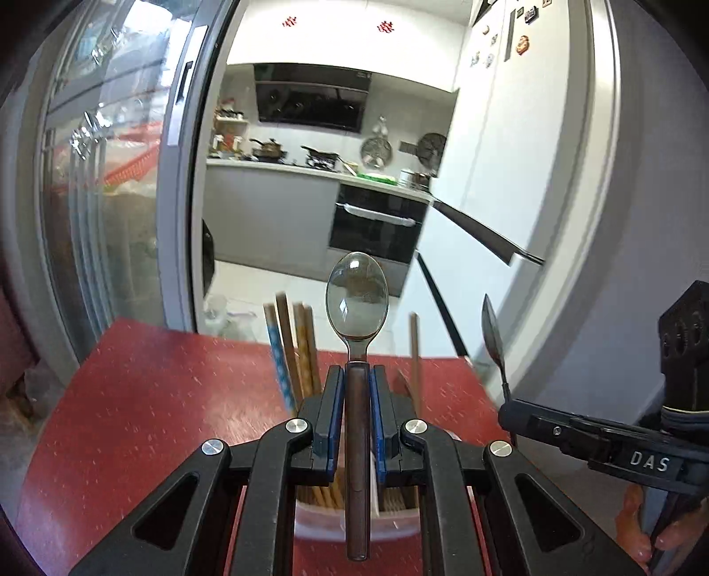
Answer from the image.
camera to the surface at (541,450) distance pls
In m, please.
0.494
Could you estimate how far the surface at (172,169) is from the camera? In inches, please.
12.8
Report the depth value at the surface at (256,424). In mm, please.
330
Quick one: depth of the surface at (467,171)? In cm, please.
82.4
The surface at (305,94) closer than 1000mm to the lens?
no
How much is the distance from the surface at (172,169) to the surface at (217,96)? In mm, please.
148
